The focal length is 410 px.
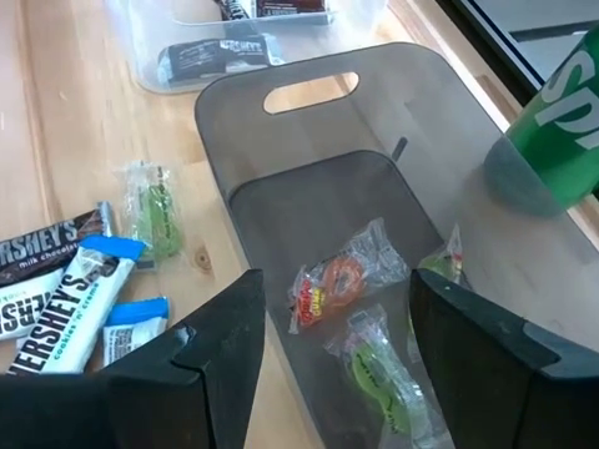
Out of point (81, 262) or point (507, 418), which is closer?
point (507, 418)

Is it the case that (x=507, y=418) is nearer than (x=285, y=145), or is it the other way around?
(x=507, y=418)

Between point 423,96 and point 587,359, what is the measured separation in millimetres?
199

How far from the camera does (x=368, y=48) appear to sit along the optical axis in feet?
0.705

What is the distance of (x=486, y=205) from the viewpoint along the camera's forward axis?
0.267 meters

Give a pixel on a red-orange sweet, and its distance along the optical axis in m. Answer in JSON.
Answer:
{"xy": [335, 286], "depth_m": 0.219}

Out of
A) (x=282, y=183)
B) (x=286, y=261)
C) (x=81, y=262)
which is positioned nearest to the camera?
(x=81, y=262)

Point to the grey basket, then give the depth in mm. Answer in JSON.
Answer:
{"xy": [412, 187], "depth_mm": 270}

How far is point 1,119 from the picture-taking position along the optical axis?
26.4 centimetres

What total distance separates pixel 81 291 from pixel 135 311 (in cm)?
2.7

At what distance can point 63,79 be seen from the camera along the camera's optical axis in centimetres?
28.5

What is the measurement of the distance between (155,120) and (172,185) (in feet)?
0.183

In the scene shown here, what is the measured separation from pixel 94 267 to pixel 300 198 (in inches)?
4.79

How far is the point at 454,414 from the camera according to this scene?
8.3 centimetres

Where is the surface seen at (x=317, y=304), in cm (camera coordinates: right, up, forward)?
(1.0, -4.2, 21.5)

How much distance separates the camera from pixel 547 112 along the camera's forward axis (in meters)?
0.219

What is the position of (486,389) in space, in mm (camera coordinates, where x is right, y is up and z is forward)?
(33, -29, 71)

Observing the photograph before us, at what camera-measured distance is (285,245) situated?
0.242 meters

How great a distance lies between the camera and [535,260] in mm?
252
